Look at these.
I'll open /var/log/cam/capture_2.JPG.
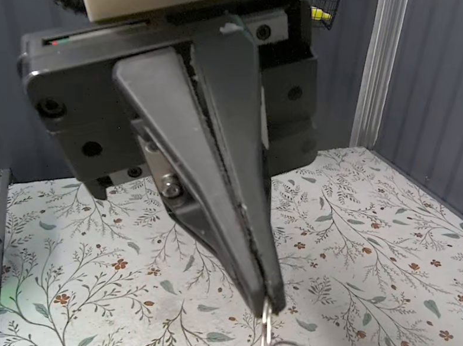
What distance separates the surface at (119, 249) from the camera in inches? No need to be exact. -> roughly 23 inches
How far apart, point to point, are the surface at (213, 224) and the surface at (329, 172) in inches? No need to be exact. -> roughly 29 inches
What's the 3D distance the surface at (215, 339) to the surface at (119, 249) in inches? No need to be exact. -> roughly 8 inches
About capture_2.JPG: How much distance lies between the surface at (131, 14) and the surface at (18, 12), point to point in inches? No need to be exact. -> roughly 24 inches
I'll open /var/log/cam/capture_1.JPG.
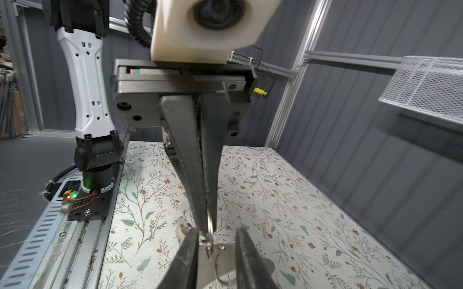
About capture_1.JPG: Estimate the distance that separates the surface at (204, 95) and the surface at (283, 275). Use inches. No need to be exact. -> roughly 16 inches
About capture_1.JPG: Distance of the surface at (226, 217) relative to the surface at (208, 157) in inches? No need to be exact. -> roughly 16 inches
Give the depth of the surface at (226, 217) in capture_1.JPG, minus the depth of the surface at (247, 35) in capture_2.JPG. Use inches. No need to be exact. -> 13 inches
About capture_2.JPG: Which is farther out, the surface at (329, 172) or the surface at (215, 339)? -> the surface at (329, 172)
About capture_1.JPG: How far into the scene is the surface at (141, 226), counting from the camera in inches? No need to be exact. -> roughly 15 inches
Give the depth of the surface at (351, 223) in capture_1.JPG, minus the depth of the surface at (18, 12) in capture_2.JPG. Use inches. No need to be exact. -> -4 inches
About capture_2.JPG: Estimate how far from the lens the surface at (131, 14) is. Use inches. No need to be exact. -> roughly 6 inches
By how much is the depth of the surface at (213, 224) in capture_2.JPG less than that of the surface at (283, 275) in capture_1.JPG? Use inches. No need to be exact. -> 10 inches
